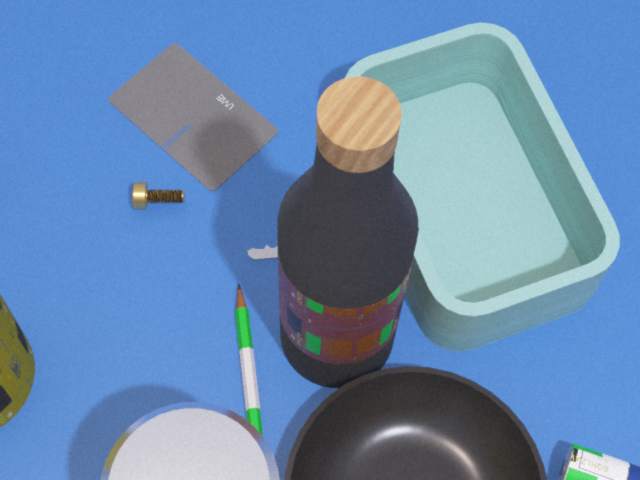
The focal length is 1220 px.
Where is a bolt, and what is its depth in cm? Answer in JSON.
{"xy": [153, 196], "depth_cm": 66.0}
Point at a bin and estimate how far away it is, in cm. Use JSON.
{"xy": [490, 189], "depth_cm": 67.5}
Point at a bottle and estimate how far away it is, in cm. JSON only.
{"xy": [346, 239], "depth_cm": 48.2}
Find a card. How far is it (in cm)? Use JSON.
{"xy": [193, 116], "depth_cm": 69.2}
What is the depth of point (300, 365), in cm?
61.8
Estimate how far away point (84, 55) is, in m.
0.71
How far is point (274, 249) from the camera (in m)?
0.66
